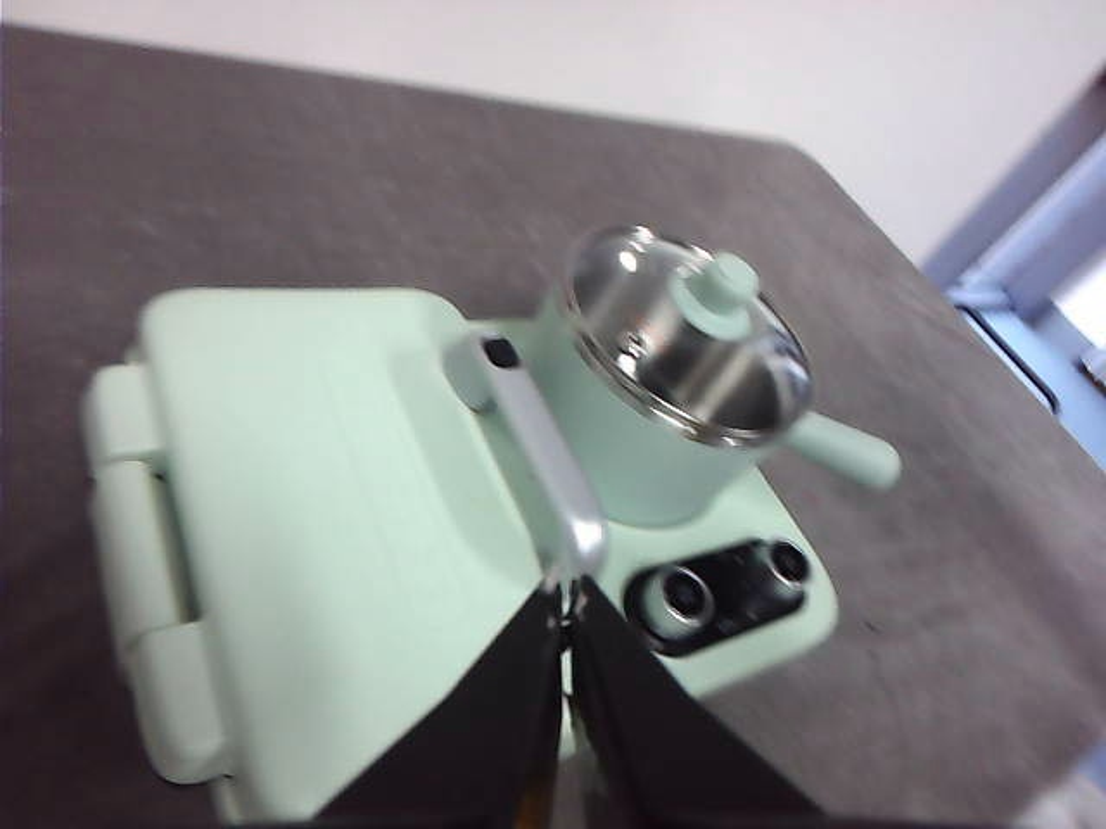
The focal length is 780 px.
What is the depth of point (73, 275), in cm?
45.9
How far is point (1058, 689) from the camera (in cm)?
59.8
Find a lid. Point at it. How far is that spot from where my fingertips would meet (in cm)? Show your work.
Where the fingertips would meet: pixel (572, 603), depth ≈ 12.3 cm
Lid: pixel (669, 318), depth ≈ 41.7 cm
Forward = object depth − fingertip depth = 41.7 − 12.3 = 29.4 cm
Right of the fingertips ≈ 5.4 cm
Down from the fingertips ≈ -8.1 cm
Distance = √(forward² + right² + down²) = √(29.4² + 5.4² + (-8.1)²) = 31.0 cm
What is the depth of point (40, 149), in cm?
51.0
